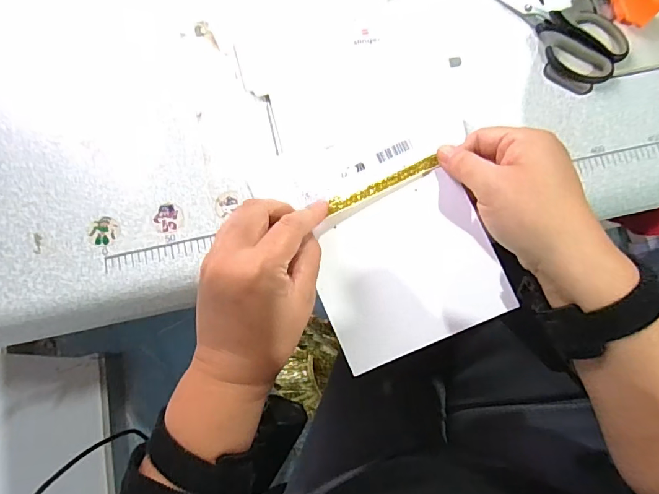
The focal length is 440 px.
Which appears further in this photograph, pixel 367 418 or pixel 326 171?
pixel 367 418

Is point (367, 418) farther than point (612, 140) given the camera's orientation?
Yes

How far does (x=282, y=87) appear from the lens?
0.366 meters

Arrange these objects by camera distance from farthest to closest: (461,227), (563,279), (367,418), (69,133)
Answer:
(367,418), (69,133), (461,227), (563,279)

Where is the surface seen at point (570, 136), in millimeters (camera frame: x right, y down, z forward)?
(201, -92, 367)

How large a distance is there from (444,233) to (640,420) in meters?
0.165

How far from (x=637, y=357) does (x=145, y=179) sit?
1.173 feet

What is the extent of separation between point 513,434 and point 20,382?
723 mm

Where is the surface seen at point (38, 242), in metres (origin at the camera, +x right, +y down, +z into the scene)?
(-0.222, -0.003, 0.339)

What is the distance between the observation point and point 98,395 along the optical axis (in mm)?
914

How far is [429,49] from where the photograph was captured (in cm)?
37.6

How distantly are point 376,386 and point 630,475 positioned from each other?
0.224 meters

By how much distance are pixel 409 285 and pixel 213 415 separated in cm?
16.0

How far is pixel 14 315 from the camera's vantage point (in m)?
0.326

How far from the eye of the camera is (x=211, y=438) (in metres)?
0.266

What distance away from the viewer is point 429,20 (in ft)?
1.268

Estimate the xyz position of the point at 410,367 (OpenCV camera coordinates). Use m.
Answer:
(0.085, 0.127, 0.459)

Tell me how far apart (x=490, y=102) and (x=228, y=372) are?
0.296 m

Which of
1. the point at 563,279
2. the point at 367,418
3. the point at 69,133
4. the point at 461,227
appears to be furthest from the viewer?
the point at 367,418

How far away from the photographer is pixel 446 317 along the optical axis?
318 millimetres

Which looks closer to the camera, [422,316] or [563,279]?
[563,279]

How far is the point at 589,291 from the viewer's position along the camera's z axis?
251 millimetres

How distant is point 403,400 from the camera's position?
45.4 cm
